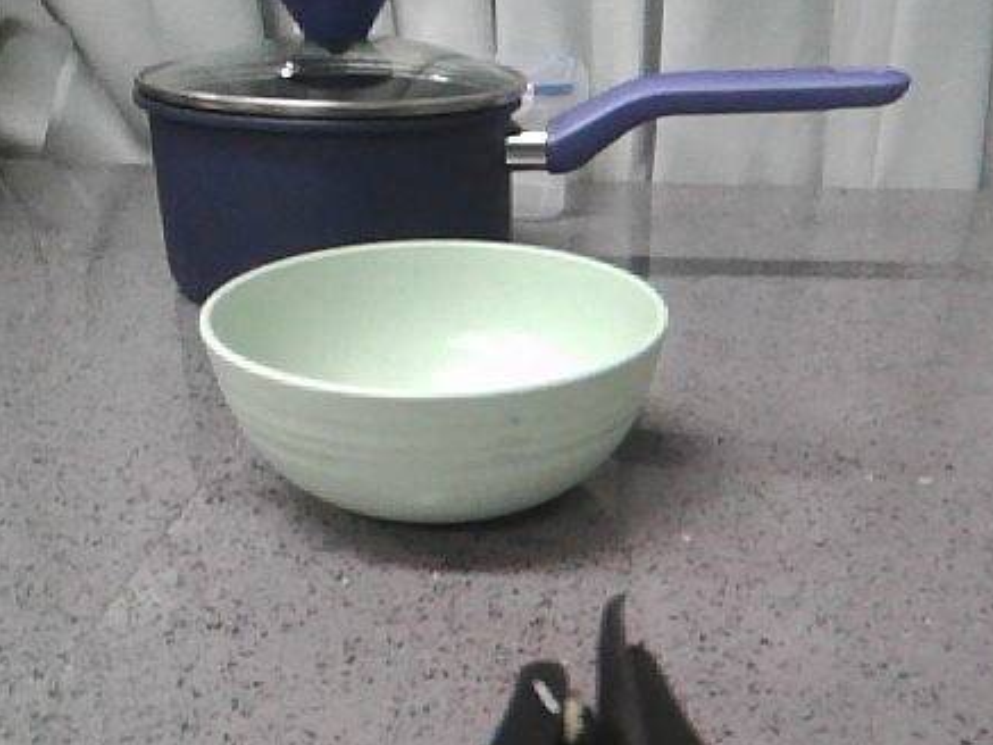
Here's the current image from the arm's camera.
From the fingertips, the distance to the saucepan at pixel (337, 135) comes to 37.1 centimeters.
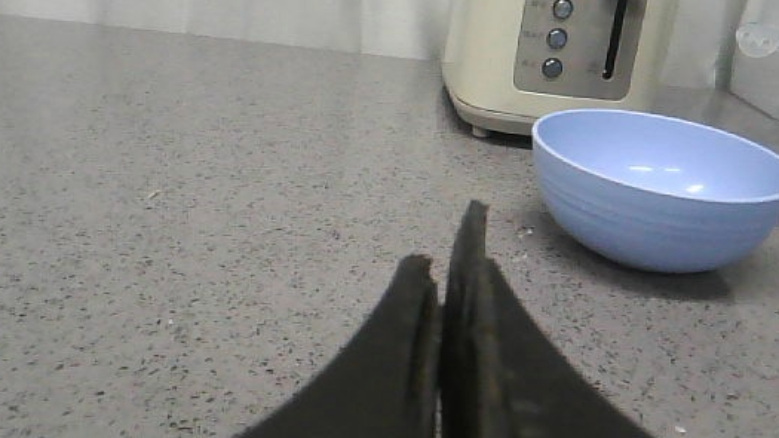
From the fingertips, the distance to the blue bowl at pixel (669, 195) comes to 22.1 centimeters.
